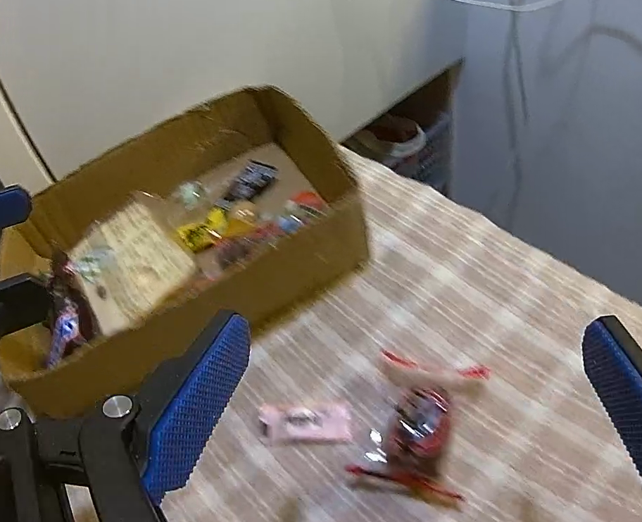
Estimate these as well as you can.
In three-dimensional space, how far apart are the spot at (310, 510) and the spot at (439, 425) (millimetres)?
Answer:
83 millimetres
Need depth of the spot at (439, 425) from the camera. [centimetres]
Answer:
18.0 centimetres
